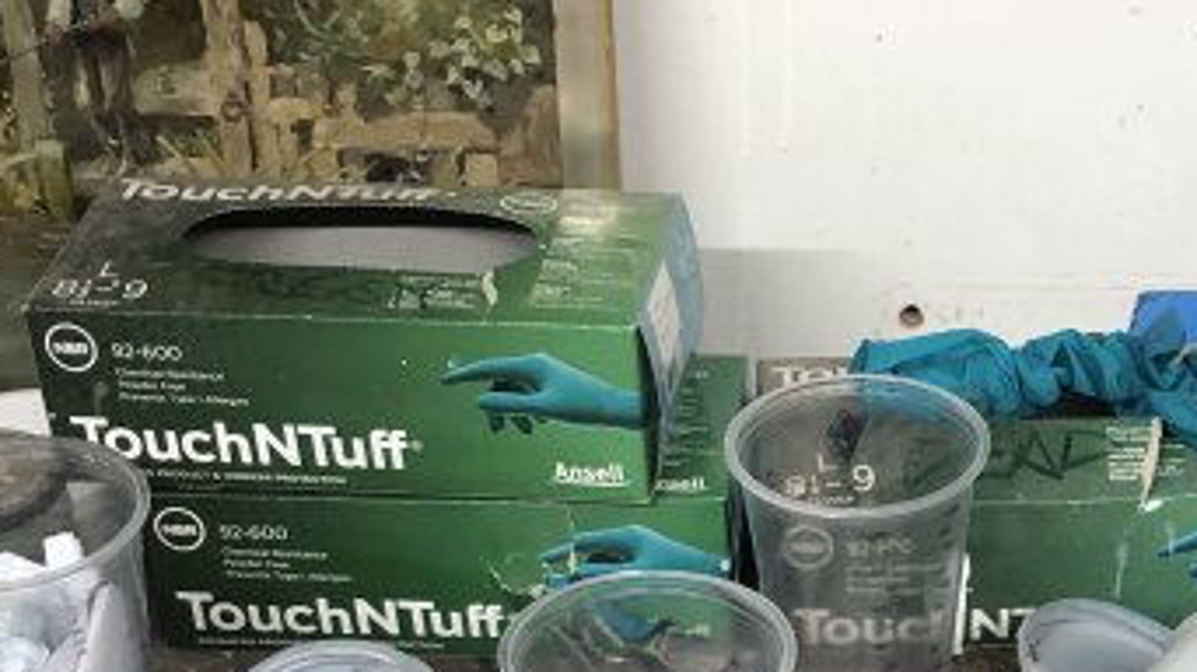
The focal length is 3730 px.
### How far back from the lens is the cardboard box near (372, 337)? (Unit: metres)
1.312 metres

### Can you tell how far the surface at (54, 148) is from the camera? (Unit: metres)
1.486 metres

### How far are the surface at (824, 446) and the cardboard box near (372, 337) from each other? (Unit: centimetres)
16.8 centimetres

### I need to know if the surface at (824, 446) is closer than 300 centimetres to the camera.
yes

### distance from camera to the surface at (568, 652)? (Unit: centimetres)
127.4 centimetres

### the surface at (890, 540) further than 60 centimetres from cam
yes

